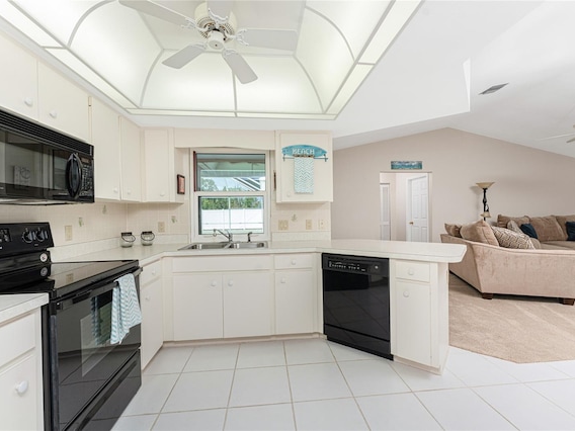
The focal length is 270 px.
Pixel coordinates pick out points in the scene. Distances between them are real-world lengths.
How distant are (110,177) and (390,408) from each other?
8.28 ft

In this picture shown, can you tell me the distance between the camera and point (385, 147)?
5.34 m

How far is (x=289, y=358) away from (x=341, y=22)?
2517 mm

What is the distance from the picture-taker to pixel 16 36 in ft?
4.54

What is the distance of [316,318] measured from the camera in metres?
2.46

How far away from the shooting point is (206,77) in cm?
242

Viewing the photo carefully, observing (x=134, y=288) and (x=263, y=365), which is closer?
(x=134, y=288)

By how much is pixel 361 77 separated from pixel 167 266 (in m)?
2.22

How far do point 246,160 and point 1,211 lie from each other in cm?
207

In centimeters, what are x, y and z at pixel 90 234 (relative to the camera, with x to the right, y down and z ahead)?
(-167, 16, 227)

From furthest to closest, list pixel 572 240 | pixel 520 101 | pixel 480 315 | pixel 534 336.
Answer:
pixel 572 240
pixel 520 101
pixel 480 315
pixel 534 336

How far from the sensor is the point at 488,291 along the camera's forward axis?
338 cm

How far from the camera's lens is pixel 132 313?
5.33ft

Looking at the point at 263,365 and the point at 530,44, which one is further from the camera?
the point at 530,44

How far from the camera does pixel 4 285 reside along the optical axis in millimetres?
1181

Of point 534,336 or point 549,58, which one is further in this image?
point 549,58

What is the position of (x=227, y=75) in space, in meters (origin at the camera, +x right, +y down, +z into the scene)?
(-0.54, -1.26, 2.42)

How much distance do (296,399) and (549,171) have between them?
23.8 feet

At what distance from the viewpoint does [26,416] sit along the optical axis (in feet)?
3.29

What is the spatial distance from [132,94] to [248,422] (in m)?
2.54

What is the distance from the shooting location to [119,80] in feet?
6.85

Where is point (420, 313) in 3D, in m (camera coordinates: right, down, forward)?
(0.97, 0.72, 1.95)

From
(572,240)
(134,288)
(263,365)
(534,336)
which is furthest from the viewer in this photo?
(572,240)
